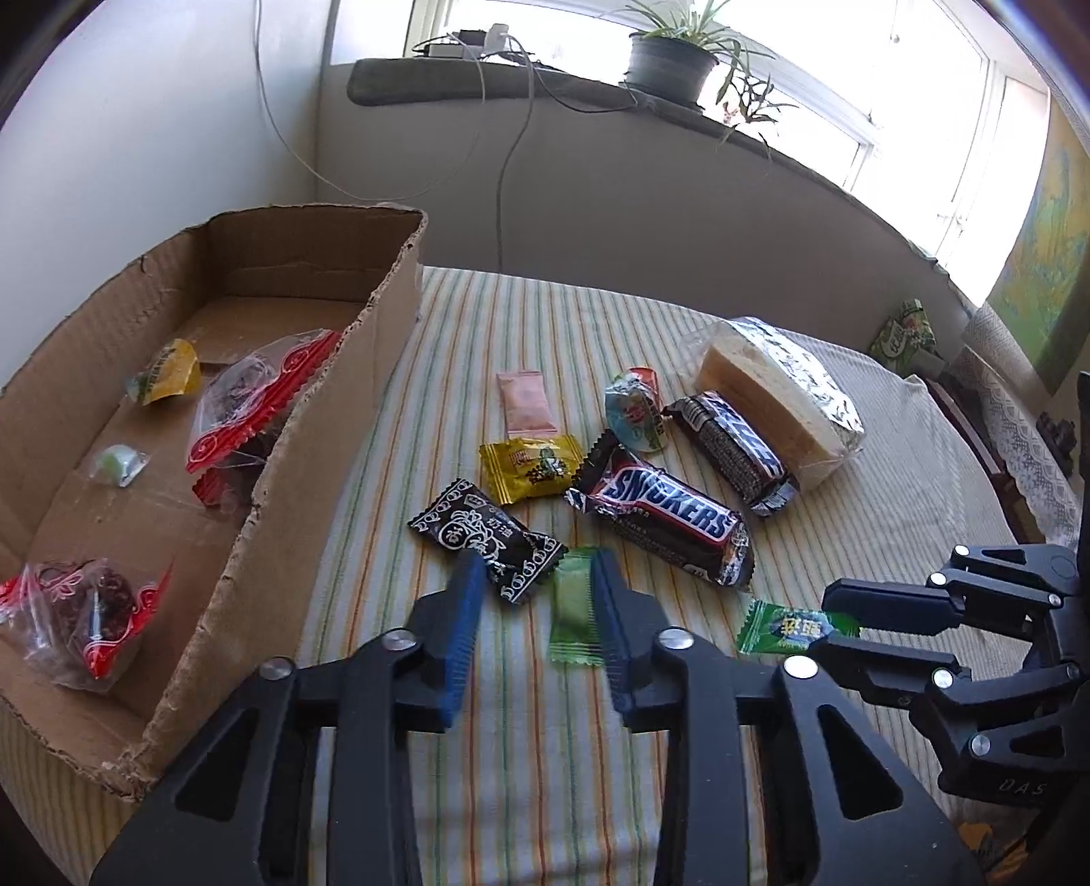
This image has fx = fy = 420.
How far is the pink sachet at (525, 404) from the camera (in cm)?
19.2
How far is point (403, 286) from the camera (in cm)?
16.2
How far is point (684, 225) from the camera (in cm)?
56.2
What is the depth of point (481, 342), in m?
0.222
